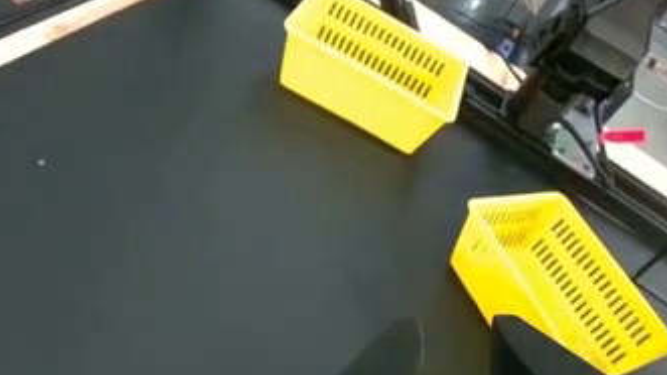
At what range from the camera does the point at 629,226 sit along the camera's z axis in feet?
2.109

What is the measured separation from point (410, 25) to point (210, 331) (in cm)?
39.3

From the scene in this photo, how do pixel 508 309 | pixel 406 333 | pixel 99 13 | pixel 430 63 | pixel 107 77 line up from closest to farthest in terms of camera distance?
1. pixel 406 333
2. pixel 508 309
3. pixel 107 77
4. pixel 99 13
5. pixel 430 63

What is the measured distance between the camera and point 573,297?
19.38 inches

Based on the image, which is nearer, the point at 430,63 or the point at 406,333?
the point at 406,333

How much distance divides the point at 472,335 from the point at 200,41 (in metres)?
0.328

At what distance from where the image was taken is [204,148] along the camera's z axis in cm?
47.8

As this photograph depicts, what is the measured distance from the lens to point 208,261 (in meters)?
0.406

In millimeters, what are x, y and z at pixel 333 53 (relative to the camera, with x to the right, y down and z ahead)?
(2, -106, 540)

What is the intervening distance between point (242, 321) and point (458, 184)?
0.862ft

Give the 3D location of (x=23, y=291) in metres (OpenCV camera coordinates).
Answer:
(-0.155, 0.053, 0.347)

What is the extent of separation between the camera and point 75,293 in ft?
1.170

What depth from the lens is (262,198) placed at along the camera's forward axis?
1.525 ft

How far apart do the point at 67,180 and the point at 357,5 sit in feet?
1.033

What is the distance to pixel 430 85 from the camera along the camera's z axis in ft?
2.059

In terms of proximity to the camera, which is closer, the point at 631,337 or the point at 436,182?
the point at 631,337

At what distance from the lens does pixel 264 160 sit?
49.5 centimetres

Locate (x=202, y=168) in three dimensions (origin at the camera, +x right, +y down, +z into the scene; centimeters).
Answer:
(-8.7, -1.2, 46.3)

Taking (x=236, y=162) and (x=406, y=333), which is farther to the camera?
(x=236, y=162)

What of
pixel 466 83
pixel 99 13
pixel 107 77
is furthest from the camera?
pixel 466 83

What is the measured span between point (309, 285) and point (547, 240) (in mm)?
212

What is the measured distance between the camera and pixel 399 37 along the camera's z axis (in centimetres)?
61.6

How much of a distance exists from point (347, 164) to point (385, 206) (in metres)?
0.048
